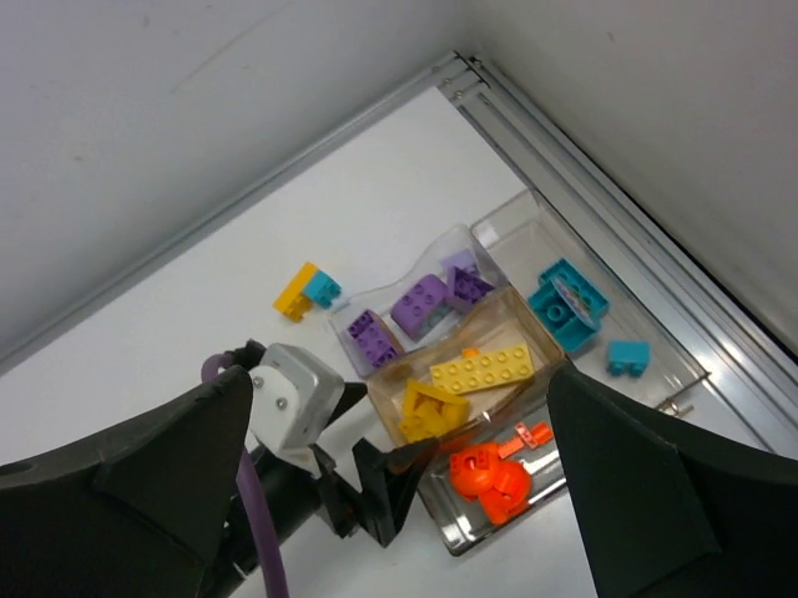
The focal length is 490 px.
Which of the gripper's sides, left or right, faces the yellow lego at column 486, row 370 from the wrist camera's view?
right
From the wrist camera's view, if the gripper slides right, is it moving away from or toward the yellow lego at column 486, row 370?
toward
